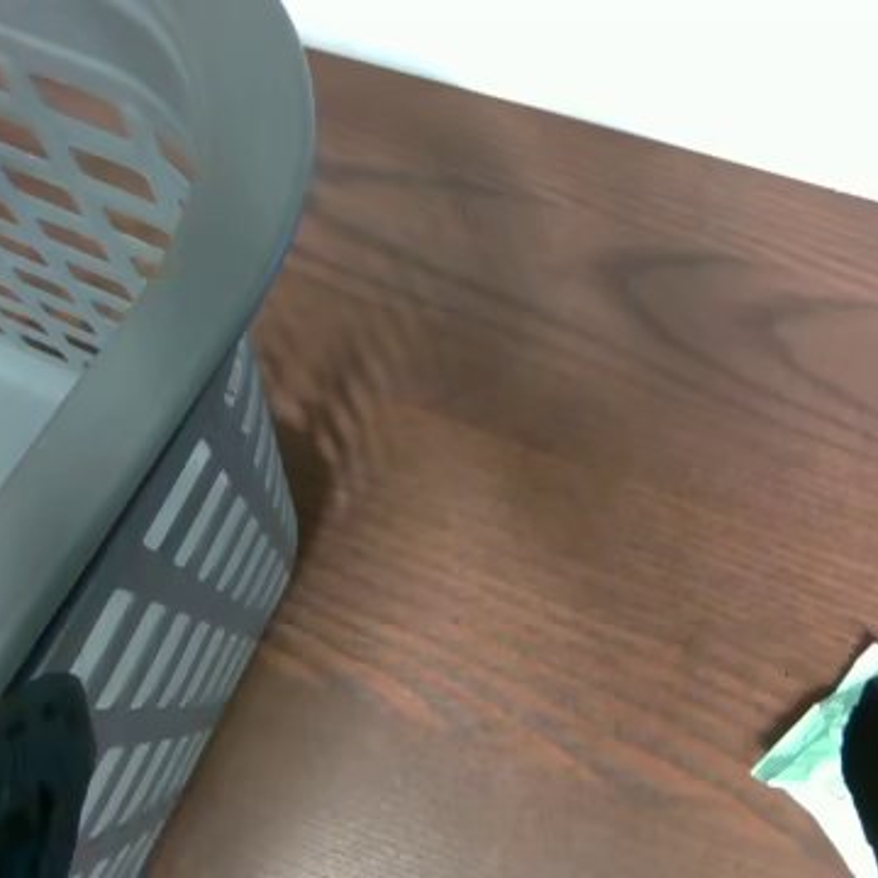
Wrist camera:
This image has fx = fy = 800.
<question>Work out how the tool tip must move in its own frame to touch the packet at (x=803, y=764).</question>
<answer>15.4 centimetres right / 21.4 centimetres down / 18.3 centimetres forward.</answer>
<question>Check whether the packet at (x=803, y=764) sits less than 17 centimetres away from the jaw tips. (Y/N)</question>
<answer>N.</answer>
